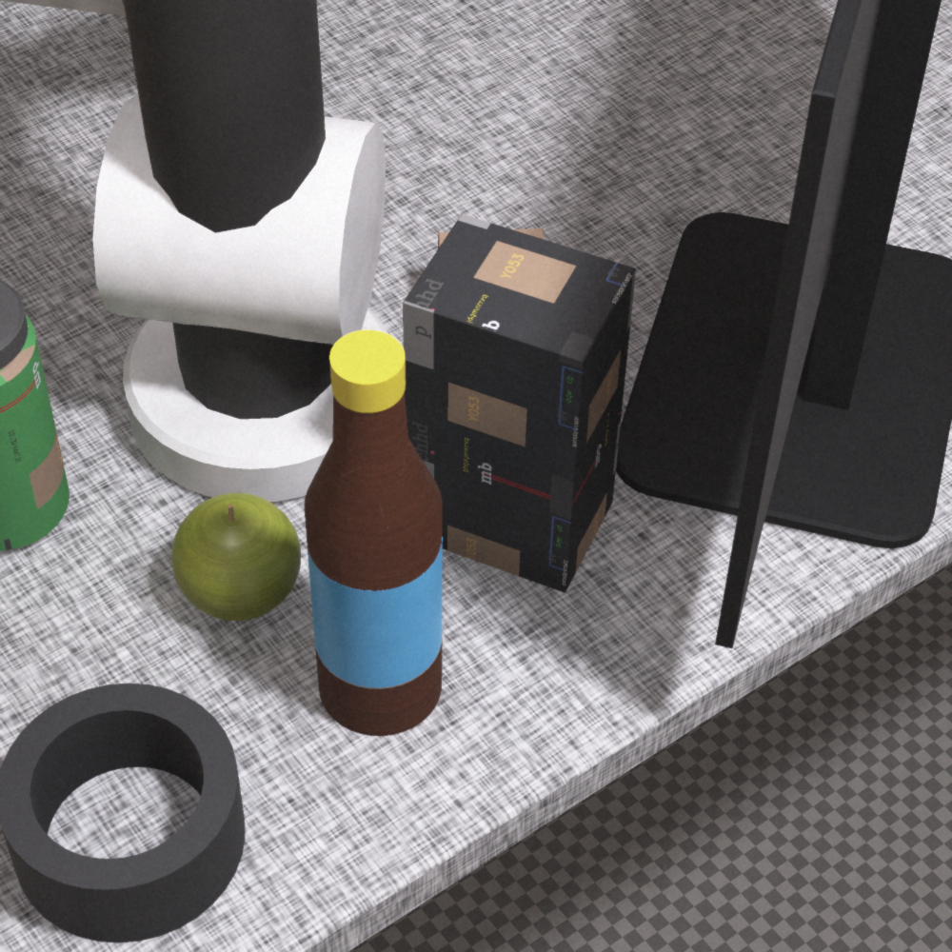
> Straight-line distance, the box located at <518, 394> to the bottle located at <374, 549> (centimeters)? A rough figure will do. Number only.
11
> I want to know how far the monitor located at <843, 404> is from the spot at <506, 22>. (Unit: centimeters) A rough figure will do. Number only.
39
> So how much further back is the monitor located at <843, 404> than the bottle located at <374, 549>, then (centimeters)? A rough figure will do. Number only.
23
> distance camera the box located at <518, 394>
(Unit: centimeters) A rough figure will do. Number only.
94
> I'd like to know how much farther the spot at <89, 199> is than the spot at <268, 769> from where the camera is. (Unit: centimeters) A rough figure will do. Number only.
25
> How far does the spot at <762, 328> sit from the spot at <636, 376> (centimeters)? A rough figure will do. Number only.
8
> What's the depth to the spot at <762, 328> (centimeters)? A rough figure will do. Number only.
114
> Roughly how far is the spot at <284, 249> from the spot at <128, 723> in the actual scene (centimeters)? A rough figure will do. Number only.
23
